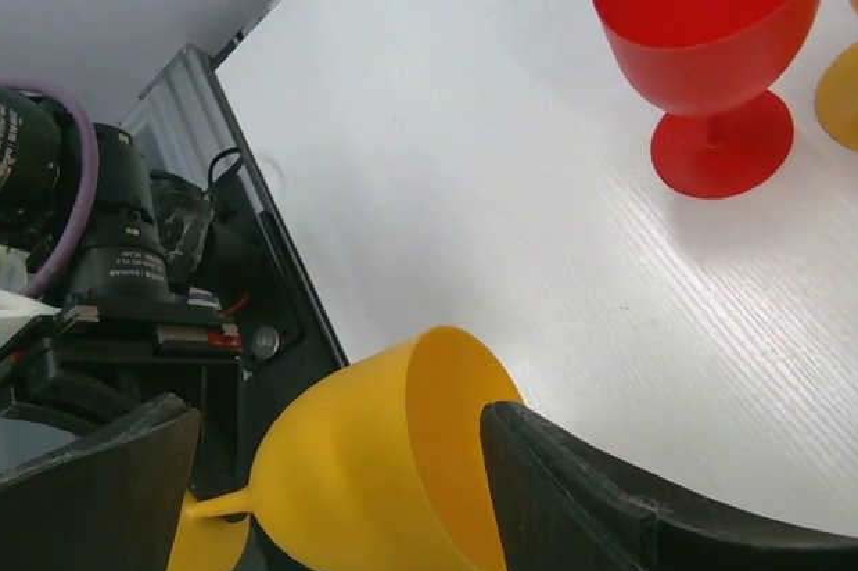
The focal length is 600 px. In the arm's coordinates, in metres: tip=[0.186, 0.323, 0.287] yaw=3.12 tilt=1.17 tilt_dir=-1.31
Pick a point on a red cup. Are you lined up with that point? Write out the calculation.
Red cup: at (704, 51)
Spot straight below the gripper: (394, 410)
Gap right in the picture ≈ 0.088 m
Gap up in the picture ≈ 0.137 m
Picture right, in the arm's axes = (cos(yaw), sin(yaw)) = (cos(3.12), sin(3.12)) = (-1.000, 0.022)
Picture up, in the arm's axes = (-sin(yaw), cos(yaw)) = (-0.022, -1.000)
Move = gap right * picture right + gap up * picture up = 0.088 * (-1.000, 0.022) + 0.137 * (-0.022, -1.000) = (-0.091, -0.135) m
New position = tip + move = (0.186, 0.323) + (-0.091, -0.135) = (0.095, 0.188) m
Distance to move = sqrt((-0.091)^2 + (-0.135)^2) = 0.163 m
Lined up (within 0.02 m)? 0.163 >= 0.02, so no
